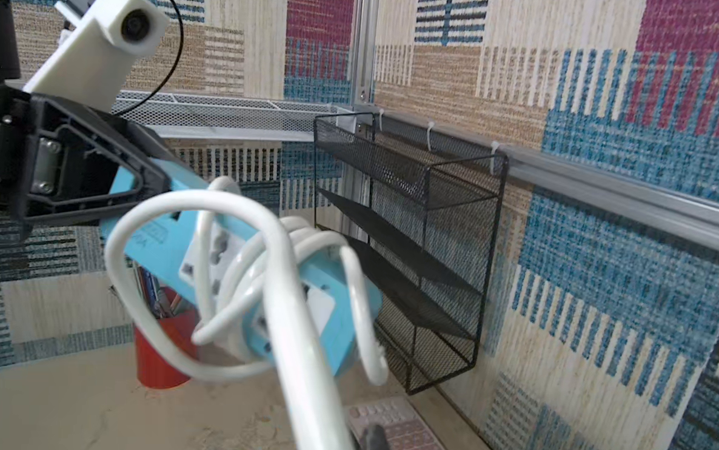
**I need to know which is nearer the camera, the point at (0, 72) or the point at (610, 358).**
The point at (0, 72)

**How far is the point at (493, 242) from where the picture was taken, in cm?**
53.5 centimeters

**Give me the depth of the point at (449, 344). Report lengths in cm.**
65.2 centimeters

